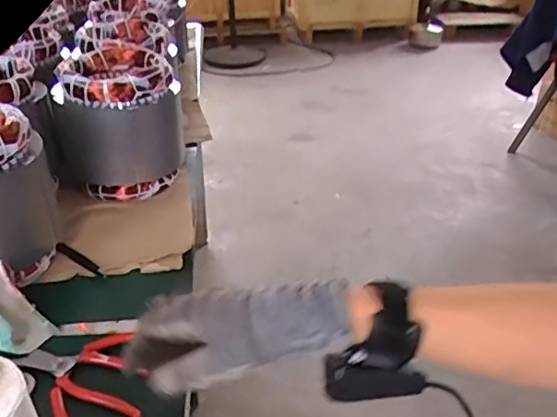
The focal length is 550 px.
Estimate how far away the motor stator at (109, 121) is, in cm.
72.7
